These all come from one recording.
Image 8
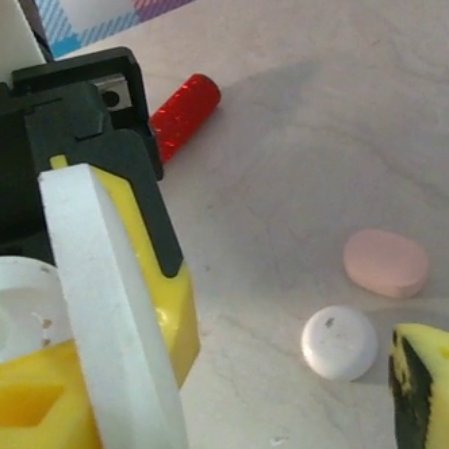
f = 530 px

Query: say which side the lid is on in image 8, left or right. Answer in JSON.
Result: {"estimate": "left"}
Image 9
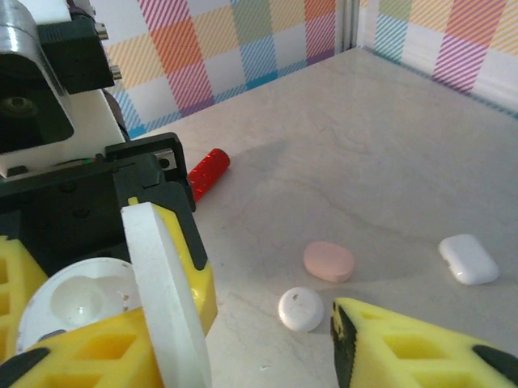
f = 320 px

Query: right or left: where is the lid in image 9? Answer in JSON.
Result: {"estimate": "left"}
